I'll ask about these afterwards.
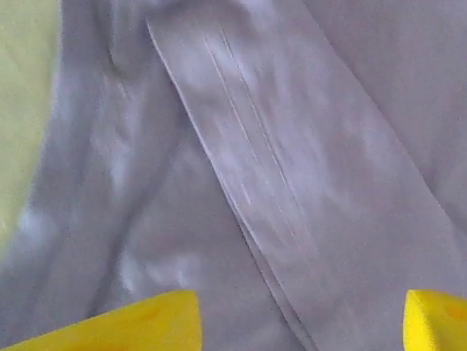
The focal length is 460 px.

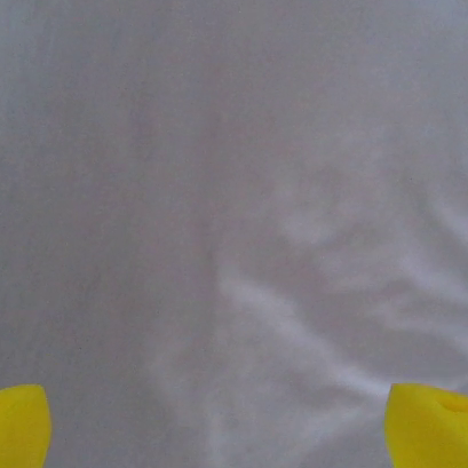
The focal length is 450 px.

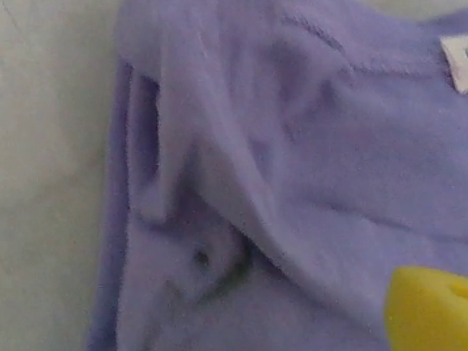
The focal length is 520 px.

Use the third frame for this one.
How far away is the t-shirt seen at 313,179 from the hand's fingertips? 2.0 inches, roughly.
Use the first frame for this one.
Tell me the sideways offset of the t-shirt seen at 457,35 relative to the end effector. Something like 3.0 inches to the right.
